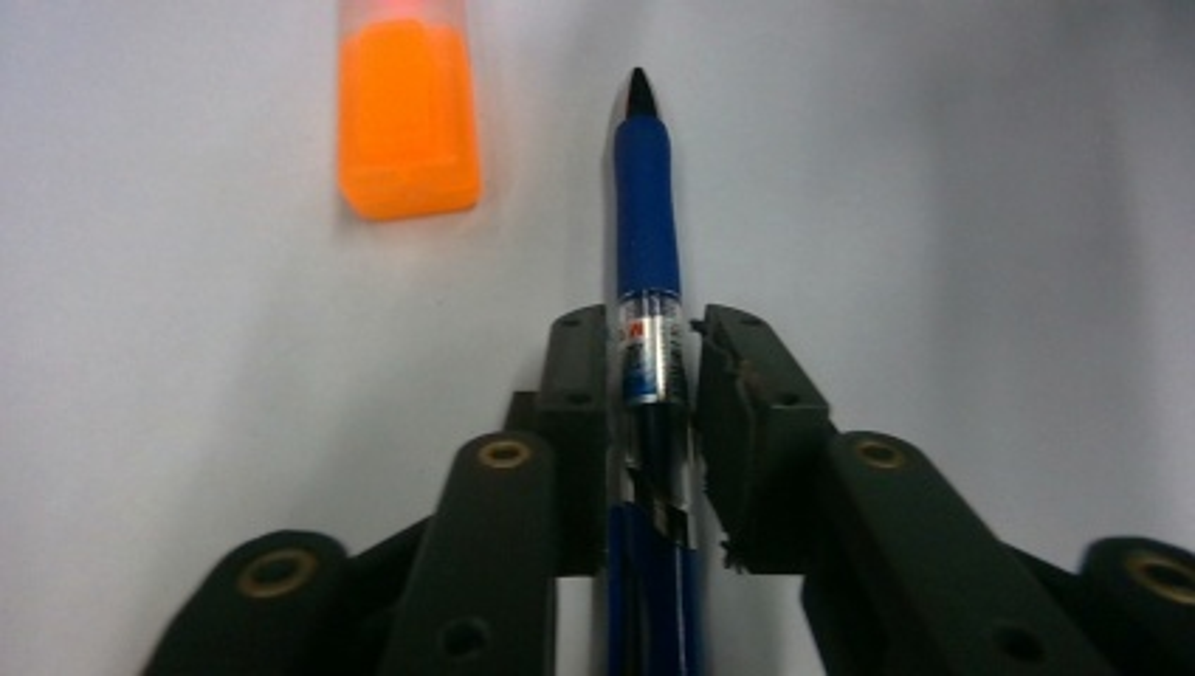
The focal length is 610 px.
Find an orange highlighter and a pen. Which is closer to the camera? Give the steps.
Orange highlighter: pixel (410, 167), depth ≈ 11.4 cm
Pen: pixel (652, 556), depth ≈ 8.8 cm
Compare the depths: 8.8 < 11.4
Answer: pen
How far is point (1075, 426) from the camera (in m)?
0.11
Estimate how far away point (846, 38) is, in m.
0.14
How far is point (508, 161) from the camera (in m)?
0.13
